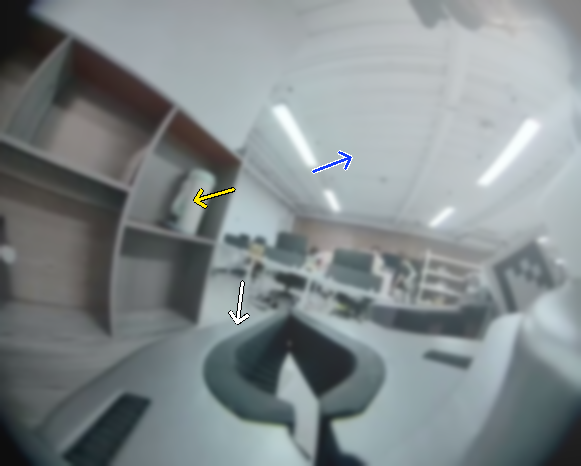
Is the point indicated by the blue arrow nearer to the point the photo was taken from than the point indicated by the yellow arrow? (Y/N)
N

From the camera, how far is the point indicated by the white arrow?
79mm

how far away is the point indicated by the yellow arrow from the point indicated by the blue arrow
2769mm

